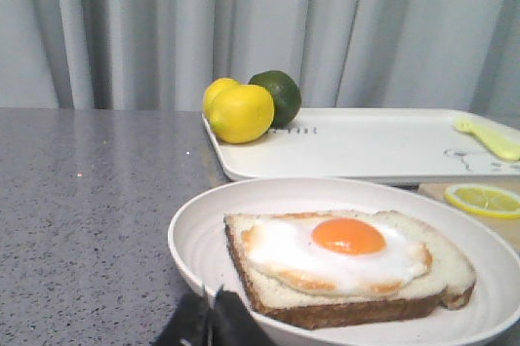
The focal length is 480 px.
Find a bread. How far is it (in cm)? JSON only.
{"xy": [447, 287], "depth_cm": 25.5}
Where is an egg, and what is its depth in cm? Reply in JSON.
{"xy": [330, 255], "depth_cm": 26.3}
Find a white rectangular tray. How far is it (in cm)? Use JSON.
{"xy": [393, 146], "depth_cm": 54.5}
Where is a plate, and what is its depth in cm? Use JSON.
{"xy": [497, 301], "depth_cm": 25.2}
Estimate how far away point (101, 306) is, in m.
0.26
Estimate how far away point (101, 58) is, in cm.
68.6
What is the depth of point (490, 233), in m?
0.29
